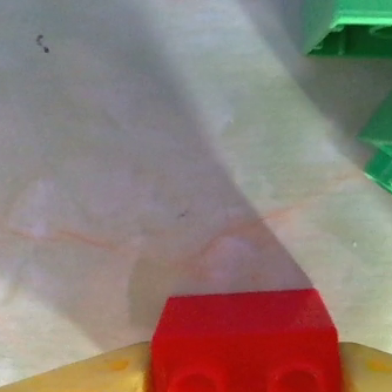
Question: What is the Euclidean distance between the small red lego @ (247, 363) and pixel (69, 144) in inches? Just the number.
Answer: 2.1

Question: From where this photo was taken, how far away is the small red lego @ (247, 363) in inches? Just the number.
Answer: 3.0

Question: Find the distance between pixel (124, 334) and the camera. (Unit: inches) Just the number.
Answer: 3.9

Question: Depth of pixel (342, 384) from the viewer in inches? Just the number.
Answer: 3.1

